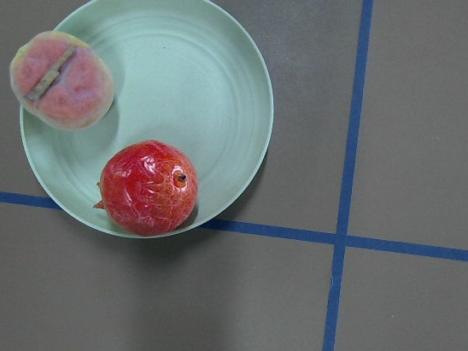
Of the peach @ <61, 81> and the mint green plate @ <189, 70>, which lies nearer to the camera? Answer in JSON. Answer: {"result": "peach"}
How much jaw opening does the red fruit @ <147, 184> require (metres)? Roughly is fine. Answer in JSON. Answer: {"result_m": 0.08}
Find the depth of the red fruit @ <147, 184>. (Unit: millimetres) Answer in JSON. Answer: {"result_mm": 304}
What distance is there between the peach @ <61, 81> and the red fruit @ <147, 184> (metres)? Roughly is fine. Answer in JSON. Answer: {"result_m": 0.11}
